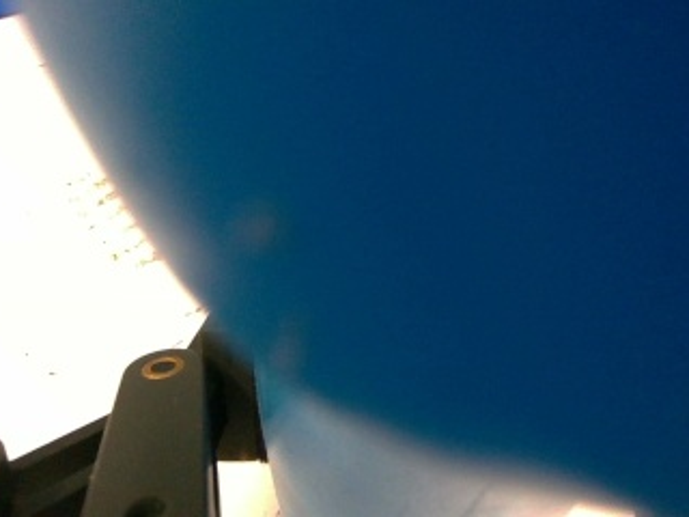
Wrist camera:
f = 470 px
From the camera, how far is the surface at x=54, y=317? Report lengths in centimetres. approximately 17.6 cm
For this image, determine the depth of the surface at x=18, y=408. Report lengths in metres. approximately 0.154 m
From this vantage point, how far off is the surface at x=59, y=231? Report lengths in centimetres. approximately 20.3 cm
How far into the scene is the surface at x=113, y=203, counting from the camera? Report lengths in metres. approximately 0.213 m
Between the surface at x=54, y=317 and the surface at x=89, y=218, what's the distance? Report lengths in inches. approximately 2.0 in
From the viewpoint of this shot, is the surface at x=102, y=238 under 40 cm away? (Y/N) Y
